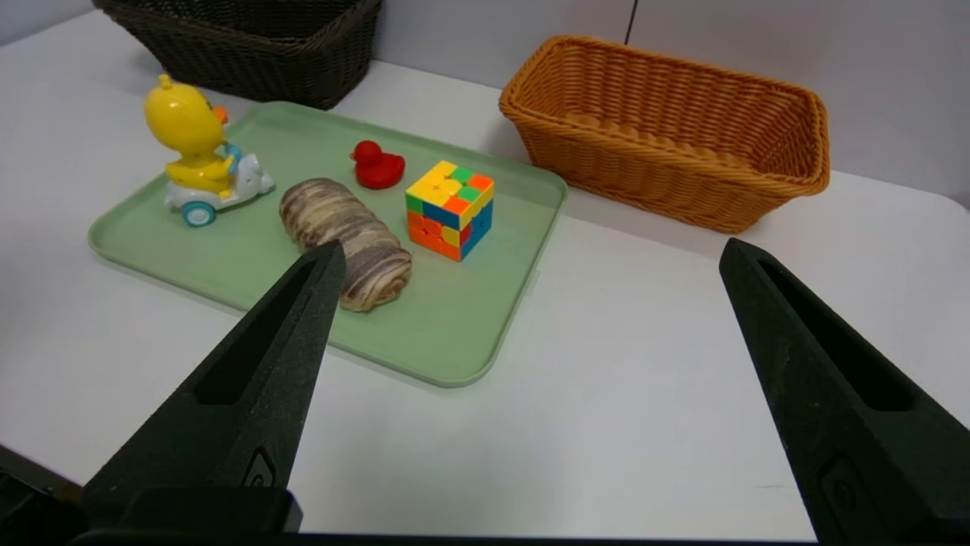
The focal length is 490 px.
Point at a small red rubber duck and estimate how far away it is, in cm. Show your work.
Location: (379, 165)
Endpoints: (351, 155), (399, 180)
Span in pixels = sqrt((399 - 351)^2 + (180 - 155)^2) = 54 px
True span ≈ 5.1 cm
Distance from the camera = focal length * true span / span in pixels = 490 * 5.1 / 54 = 46.3 cm
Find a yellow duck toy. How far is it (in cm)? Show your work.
Location: (183, 118)
Endpoints: (172, 82), (216, 193)
Span in pixels = sqrt((216 - 172)^2 + (193 - 82)^2) = 119 px
True span ≈ 9.5 cm
Distance from the camera = focal length * true span / span in pixels = 490 * 9.5 / 119 = 39.1 cm
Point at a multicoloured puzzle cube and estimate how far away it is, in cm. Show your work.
Location: (449, 196)
Endpoints: (406, 190), (490, 227)
Span in pixels = sqrt((490 - 406)^2 + (227 - 190)^2) = 92 px
True span ≈ 8.3 cm
Distance from the camera = focal length * true span / span in pixels = 490 * 8.3 / 92 = 44.2 cm
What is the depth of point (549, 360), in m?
0.373
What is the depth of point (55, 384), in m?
0.344
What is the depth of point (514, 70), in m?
0.621
